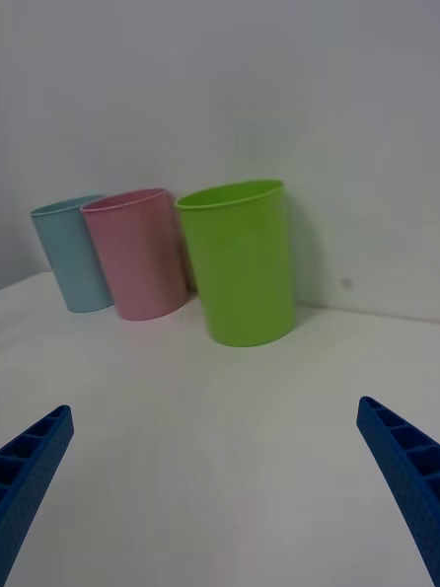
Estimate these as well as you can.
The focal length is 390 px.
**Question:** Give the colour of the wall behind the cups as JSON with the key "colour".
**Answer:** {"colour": "white"}

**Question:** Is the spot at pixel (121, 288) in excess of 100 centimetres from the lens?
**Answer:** No

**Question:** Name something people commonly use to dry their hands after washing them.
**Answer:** A towel

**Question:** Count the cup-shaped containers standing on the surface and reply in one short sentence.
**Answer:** There are three cup-shaped containers.

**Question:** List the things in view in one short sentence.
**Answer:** A blue, a pink and a green cup-shaped container stand on a white surface by a wall, with two dark blue gripper fingers at the edges.

